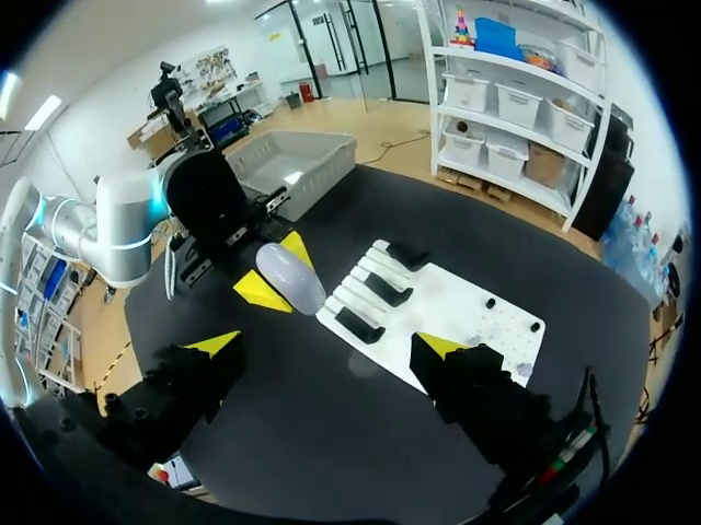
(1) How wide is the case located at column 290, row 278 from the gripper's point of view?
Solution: Something like 2.3 cm.
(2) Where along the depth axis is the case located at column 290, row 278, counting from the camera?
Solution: Estimated at 13.4 cm.
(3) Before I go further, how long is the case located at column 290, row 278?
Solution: 5.5 cm, roughly.
